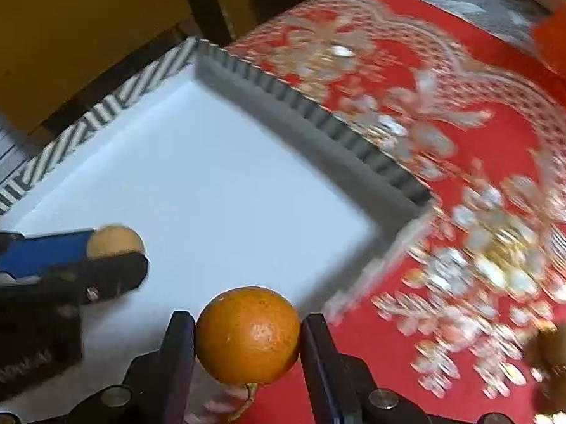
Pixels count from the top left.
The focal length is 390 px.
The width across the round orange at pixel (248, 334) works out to 3.3 cm.
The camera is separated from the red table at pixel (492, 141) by 21.0 cm.
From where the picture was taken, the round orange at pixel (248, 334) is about 10.6 cm away.
